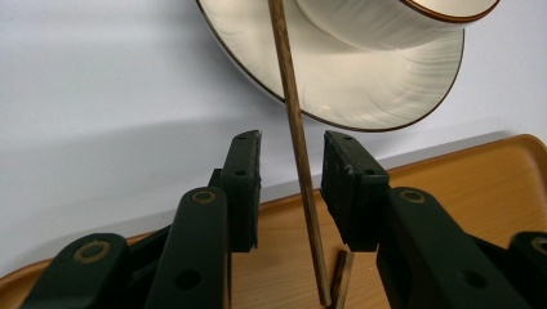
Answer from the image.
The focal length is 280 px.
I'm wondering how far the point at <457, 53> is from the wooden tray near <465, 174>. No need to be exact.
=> I'd say 9 cm.
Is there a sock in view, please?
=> No, there isn't.
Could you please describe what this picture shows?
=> A black two-fingered gripper is positioned around a thin brown stick that looks like a chopstick, with a wooden tray below and a white cup on a dark-rimmed saucer above, all on a white surface.
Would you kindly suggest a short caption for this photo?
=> A gripper reaches for a chopstick between a saucer and a wooden tray.
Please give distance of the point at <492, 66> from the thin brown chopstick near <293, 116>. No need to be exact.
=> Straight line: 23 cm.
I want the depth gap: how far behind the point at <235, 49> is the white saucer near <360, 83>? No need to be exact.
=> 3 cm farther.
